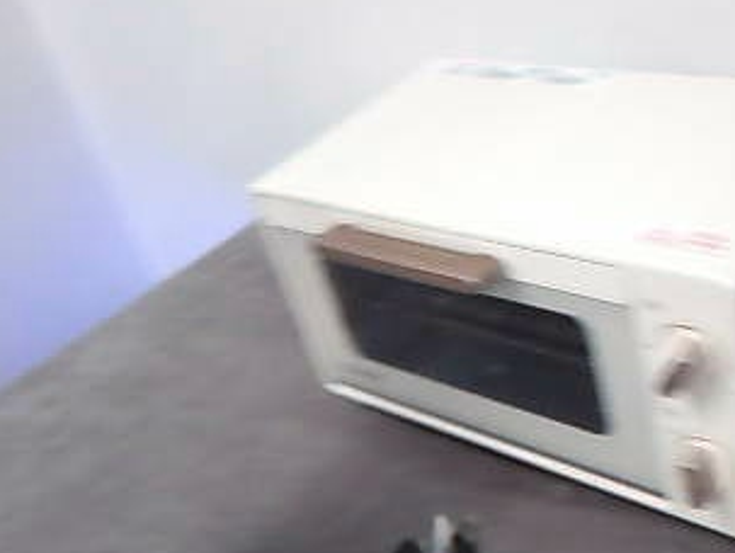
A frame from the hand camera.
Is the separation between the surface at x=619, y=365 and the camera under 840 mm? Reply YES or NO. YES.
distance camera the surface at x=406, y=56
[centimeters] 107.0 cm.
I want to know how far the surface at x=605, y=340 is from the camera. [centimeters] 58.0 cm.
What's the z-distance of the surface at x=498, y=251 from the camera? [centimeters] 59.6 cm.
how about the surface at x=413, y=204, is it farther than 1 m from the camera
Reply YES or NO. NO.
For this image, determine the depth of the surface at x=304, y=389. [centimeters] 87.8 cm.
